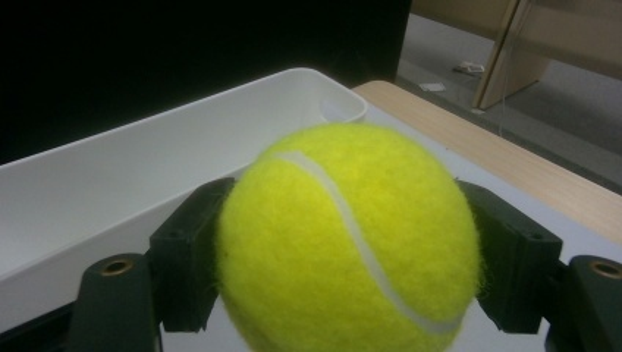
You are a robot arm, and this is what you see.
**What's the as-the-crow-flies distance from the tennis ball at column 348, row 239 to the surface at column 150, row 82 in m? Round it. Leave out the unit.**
1.2

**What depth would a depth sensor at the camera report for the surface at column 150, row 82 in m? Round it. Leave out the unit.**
1.0

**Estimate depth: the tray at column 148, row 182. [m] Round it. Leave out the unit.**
0.3

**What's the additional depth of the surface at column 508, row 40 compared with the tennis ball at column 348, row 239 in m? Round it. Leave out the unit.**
1.3

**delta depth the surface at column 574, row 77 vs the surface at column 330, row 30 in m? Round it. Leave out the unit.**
0.5

